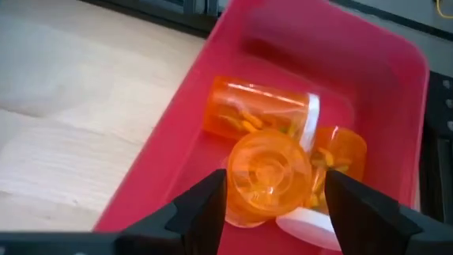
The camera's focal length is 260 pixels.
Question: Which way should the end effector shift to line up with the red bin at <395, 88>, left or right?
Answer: right

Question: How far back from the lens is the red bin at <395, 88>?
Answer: 0.177 m

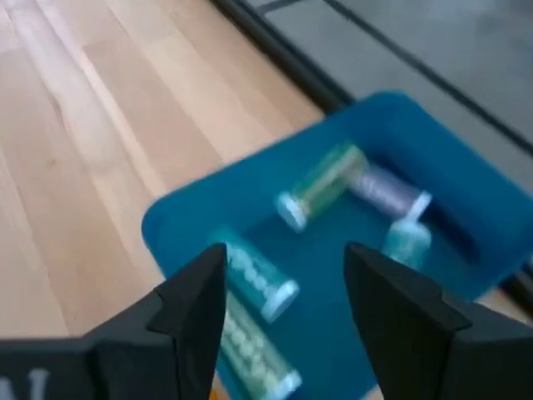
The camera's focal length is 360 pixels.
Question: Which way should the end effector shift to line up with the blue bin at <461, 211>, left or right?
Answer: right

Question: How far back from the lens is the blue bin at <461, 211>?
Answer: 0.230 m

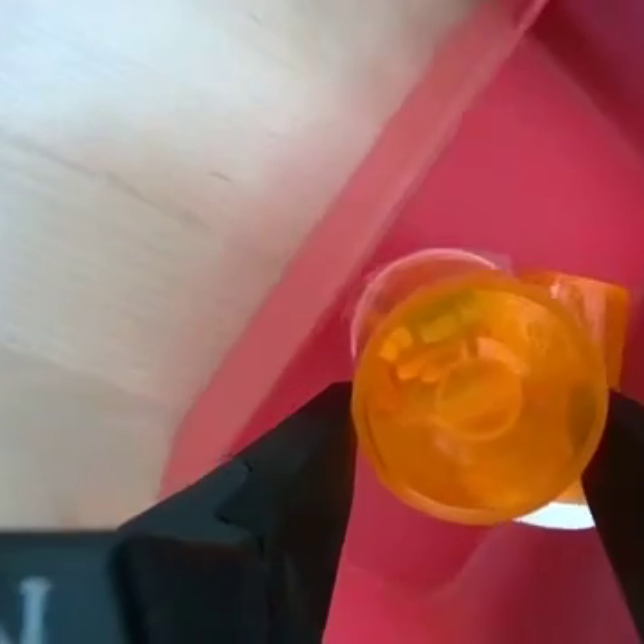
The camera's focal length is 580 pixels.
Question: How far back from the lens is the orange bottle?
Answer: 0.085 m

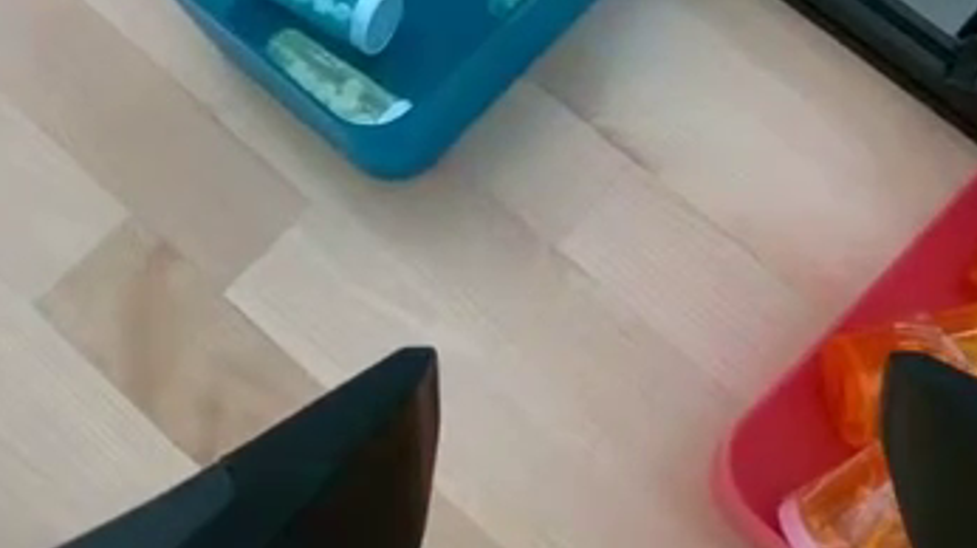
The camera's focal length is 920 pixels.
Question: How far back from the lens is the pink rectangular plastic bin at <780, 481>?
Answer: 0.317 m

